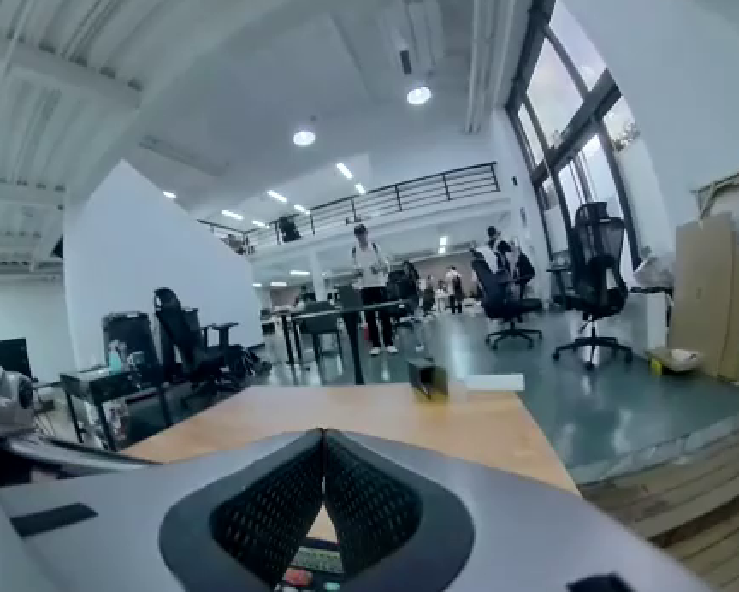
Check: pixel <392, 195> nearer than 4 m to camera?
No
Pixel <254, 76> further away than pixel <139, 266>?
Yes
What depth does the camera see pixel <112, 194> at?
2.25 m
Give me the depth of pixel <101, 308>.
1.98 m
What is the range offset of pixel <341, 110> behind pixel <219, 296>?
1.04 m
